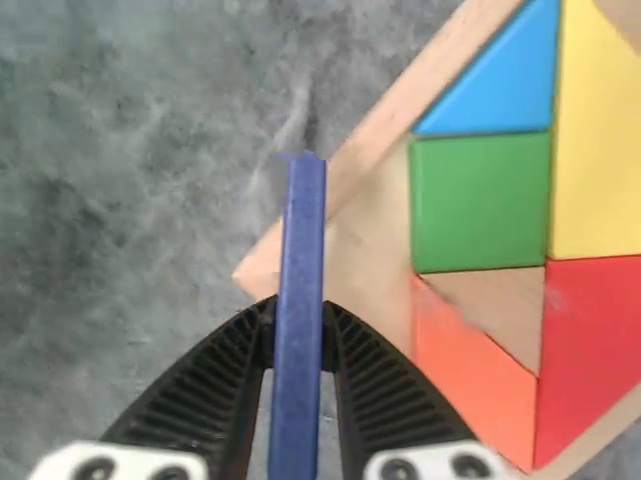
Taking depth into account, point (356, 134) and the yellow triangle at pixel (596, 131) are 6.2cm apart.
The light blue triangle at pixel (506, 85) has a depth from the camera of 11.8cm.
Relative to the camera, the yellow triangle at pixel (596, 131) sits at a depth of 11.8cm.
The green square at pixel (479, 201) sits 12.4cm from the camera.
Point (356, 134) appears at a camera distance of 12.4cm.
The direct distance between the light blue triangle at pixel (506, 85) and the green square at pixel (479, 201) works out to 3.1cm.
